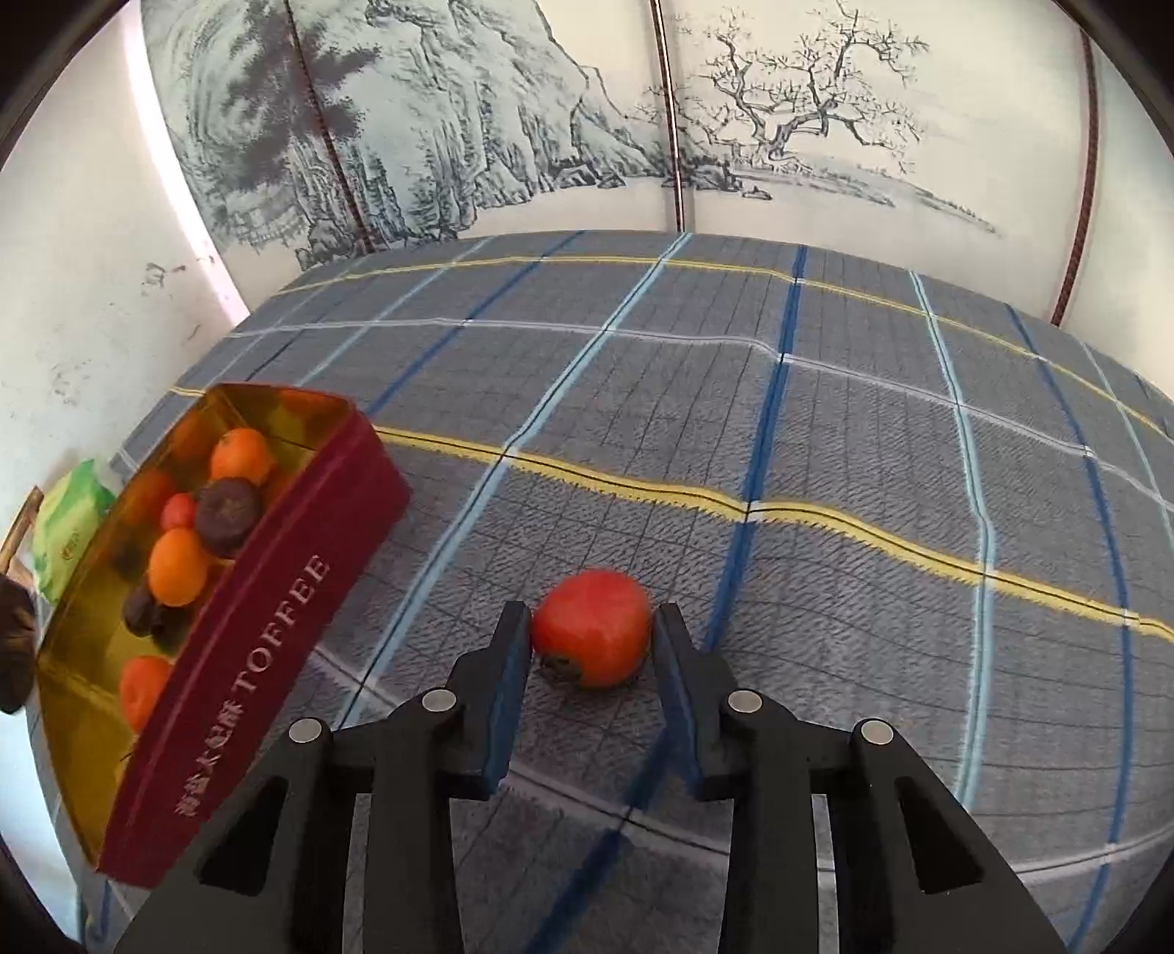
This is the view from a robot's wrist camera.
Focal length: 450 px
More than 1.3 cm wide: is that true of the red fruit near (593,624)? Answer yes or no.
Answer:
yes
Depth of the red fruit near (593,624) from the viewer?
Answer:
10.5 cm
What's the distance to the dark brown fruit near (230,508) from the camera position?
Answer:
16.6 cm
